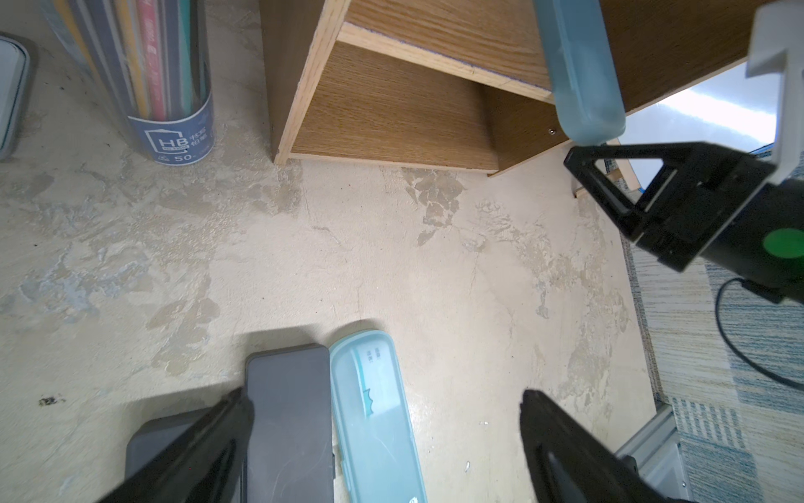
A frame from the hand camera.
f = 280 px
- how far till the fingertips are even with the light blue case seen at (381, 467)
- 8.8 centimetres forward.
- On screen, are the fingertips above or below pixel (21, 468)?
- The fingertips appear above pixel (21, 468) in the photo.
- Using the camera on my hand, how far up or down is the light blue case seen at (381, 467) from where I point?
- I'd say 21.2 centimetres down.
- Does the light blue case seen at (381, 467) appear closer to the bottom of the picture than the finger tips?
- Yes.
